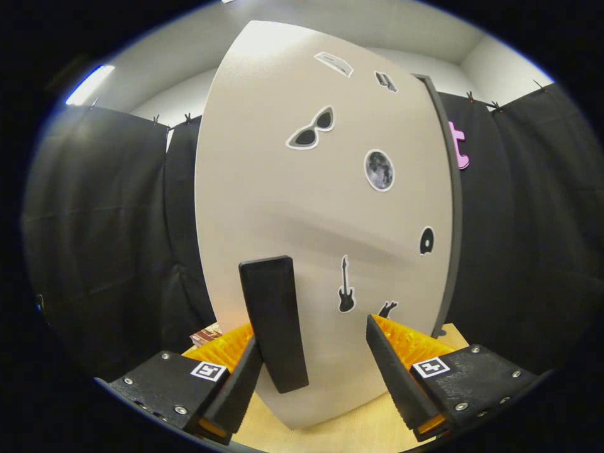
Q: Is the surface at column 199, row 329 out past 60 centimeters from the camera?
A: Yes.
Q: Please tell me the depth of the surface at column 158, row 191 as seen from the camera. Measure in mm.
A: Around 942 millimeters.
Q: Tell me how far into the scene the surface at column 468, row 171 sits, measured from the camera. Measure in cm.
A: Around 67.7 centimeters.
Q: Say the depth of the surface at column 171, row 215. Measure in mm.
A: Around 977 millimeters.
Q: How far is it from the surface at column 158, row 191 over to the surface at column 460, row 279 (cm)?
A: Around 162.9 centimeters.
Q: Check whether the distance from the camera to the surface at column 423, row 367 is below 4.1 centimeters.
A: No.
